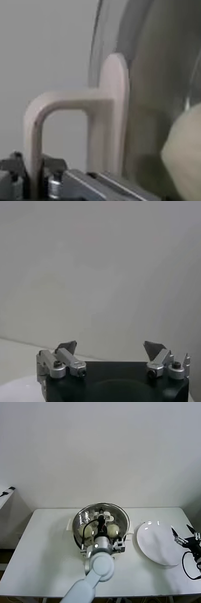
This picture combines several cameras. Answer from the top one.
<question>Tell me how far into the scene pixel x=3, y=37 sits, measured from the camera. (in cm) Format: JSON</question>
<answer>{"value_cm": 48.2}</answer>
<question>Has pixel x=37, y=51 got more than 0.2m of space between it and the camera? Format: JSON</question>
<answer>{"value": true}</answer>
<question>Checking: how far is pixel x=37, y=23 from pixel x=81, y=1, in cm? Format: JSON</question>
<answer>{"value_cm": 6.4}</answer>
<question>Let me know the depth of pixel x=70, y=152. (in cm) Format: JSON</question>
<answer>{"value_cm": 53.4}</answer>
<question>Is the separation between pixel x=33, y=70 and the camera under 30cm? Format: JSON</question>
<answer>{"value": false}</answer>
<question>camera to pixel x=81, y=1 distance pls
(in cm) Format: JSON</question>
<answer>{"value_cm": 50.3}</answer>
